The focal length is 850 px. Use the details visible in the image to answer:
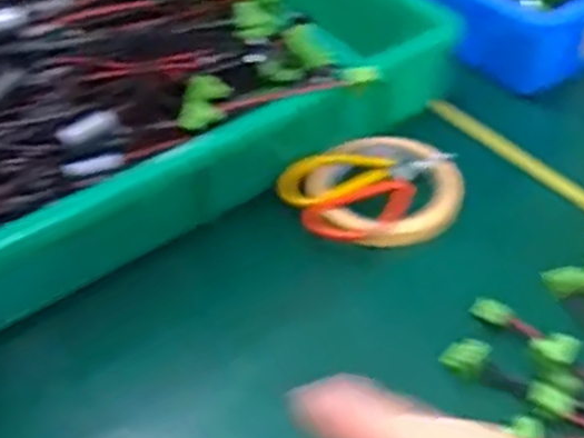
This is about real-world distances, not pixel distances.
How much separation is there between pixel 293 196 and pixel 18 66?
0.591ft

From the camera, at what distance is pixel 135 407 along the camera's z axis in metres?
0.471

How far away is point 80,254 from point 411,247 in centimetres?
20.0

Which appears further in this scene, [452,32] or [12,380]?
[452,32]

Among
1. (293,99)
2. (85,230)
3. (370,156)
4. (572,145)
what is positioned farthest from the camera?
(572,145)

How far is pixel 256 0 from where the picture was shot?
1.822 ft

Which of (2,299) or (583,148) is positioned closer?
(2,299)

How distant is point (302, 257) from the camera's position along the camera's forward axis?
0.522 meters

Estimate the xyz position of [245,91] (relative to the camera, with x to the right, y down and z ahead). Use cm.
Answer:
(-2.9, -8.1, 54.2)

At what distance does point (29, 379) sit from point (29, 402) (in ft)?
0.047

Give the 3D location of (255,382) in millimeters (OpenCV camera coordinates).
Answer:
(-19, 90, 475)

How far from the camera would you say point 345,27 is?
0.602 meters

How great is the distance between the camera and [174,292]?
50.6 cm

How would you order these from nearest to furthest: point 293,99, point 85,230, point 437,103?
point 85,230 < point 293,99 < point 437,103

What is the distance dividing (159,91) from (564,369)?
0.918 ft

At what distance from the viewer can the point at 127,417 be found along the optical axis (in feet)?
1.535

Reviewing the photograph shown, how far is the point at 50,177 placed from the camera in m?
0.486

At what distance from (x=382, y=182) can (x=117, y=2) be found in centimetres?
20.0

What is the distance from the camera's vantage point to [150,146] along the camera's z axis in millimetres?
504

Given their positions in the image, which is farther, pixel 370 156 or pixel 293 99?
pixel 370 156

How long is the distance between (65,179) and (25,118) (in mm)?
41

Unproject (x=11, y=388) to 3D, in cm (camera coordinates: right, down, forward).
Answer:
(-14.6, 8.9, 46.9)

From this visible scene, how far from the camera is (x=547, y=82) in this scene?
0.657 meters
